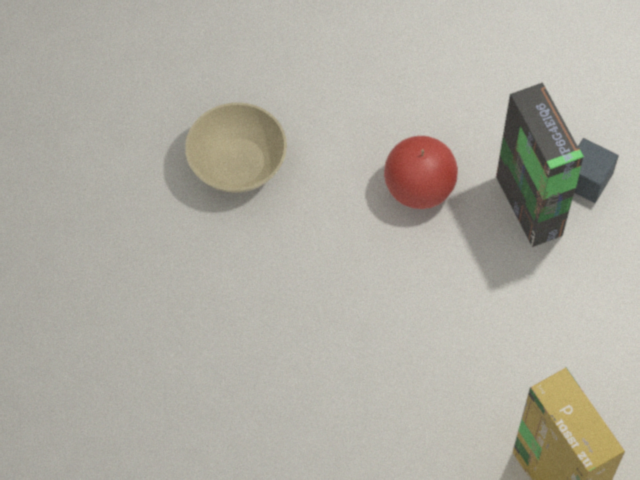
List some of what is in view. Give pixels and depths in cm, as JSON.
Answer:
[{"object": "box", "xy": [538, 164], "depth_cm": 165.5}]

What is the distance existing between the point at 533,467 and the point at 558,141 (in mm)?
321

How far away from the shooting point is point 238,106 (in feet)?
5.978

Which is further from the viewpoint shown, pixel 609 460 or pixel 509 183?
pixel 509 183

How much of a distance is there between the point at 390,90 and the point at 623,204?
0.290 m

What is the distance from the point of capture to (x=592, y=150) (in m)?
1.783

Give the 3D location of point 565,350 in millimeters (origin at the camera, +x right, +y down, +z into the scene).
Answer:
(255, 115, 1726)

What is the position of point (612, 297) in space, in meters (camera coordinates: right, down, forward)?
(0.308, 0.061, 1.752)

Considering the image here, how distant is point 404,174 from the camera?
5.733 feet

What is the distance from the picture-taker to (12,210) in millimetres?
1808

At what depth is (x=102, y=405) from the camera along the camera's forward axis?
1705 millimetres

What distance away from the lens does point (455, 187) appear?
181.4 centimetres

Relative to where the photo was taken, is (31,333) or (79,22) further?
(79,22)

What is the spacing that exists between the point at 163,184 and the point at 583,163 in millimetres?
455

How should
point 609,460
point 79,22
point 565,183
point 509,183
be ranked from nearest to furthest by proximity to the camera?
1. point 609,460
2. point 565,183
3. point 509,183
4. point 79,22

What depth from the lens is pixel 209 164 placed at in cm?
182.3

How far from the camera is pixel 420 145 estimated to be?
5.759ft

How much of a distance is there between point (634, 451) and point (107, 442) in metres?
0.533
